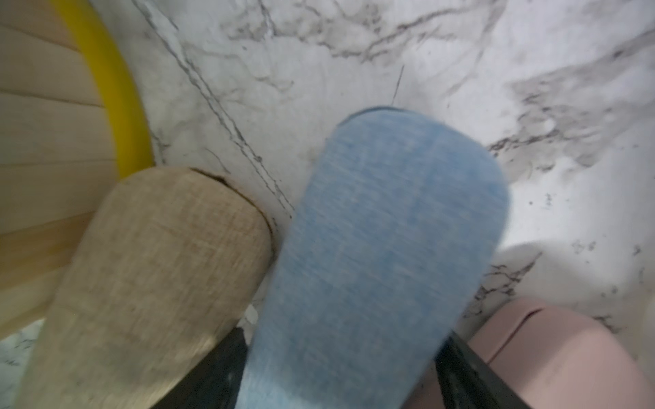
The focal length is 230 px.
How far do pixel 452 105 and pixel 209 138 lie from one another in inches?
3.76

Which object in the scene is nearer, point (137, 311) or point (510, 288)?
point (137, 311)

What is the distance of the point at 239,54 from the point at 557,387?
0.152 m

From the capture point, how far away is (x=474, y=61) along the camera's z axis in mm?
81

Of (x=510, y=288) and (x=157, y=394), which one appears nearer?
(x=157, y=394)

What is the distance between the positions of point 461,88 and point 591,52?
0.143 feet

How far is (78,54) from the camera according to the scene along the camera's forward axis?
0.074 metres

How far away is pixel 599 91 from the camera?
82mm

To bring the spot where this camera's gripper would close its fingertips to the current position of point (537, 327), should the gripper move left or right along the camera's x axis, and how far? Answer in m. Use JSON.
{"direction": "right", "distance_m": 0.075}

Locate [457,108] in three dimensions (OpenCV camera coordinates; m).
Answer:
(0.046, -0.035, 0.086)

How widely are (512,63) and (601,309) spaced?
0.360 feet

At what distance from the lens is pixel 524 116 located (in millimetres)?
85

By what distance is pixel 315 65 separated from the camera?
84 millimetres

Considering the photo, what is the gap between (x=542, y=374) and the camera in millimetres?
76

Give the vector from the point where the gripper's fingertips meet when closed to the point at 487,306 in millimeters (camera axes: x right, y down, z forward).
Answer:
(71, -8, 10)

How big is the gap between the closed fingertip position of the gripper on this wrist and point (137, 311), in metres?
0.069

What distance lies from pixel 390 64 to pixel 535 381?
4.46 inches

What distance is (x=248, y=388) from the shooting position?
8.7cm

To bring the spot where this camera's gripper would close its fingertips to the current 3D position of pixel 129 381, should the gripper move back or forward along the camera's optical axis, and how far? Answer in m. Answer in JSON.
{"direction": "back", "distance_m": 0.017}

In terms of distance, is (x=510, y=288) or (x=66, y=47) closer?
(x=66, y=47)

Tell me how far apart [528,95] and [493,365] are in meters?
0.094

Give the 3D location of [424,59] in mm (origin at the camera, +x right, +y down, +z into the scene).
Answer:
(33, -50, 82)

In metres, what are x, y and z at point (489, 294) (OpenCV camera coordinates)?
(0.071, 0.037, 0.104)

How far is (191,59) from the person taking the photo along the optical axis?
0.282ft

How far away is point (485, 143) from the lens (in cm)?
8.8
